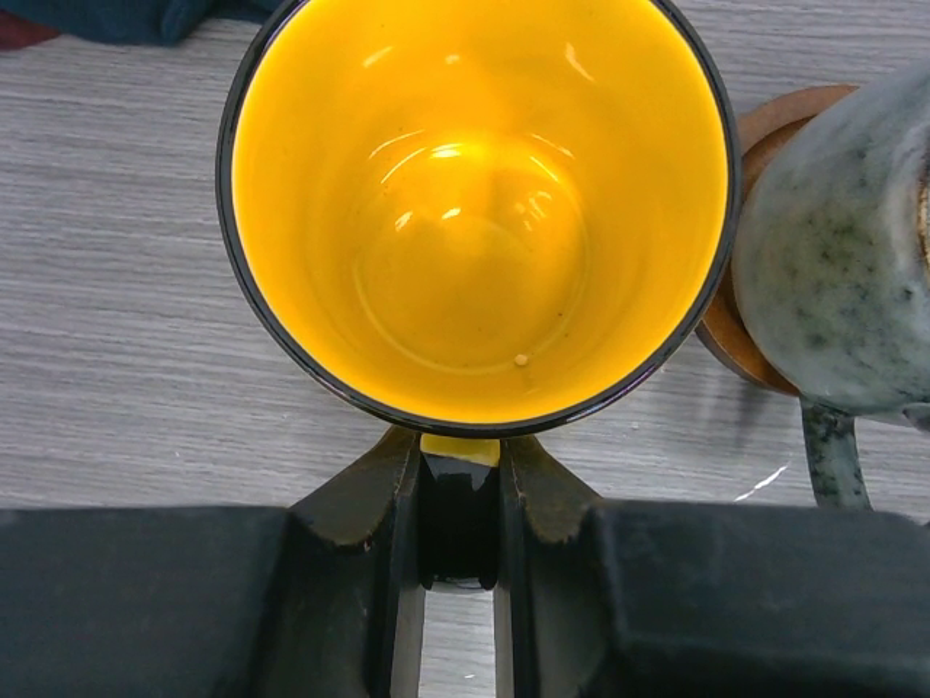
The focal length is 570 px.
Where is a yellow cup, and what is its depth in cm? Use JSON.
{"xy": [475, 195], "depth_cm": 15.0}
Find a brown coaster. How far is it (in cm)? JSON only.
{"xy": [770, 124], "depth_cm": 19.4}
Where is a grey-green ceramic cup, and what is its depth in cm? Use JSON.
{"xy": [831, 258], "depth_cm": 12.9}
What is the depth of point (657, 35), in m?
0.099
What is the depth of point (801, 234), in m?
0.137
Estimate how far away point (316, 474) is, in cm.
20.7
